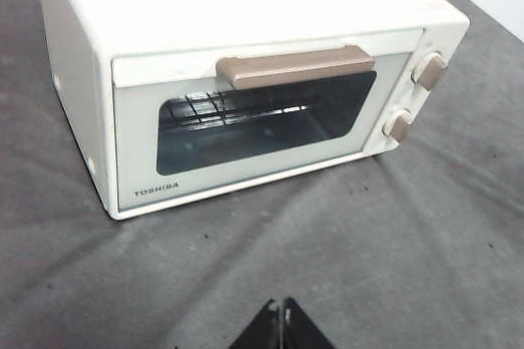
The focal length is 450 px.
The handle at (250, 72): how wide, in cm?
Best guess: 2.2 cm.
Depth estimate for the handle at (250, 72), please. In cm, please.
33.2 cm.
